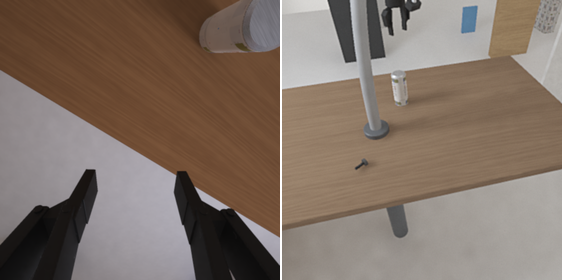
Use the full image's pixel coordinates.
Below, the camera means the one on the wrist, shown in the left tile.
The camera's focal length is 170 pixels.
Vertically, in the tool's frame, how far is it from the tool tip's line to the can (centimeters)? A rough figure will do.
11 cm up.
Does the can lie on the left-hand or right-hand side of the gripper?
Right.
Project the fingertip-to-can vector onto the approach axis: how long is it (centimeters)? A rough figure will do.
8 cm.
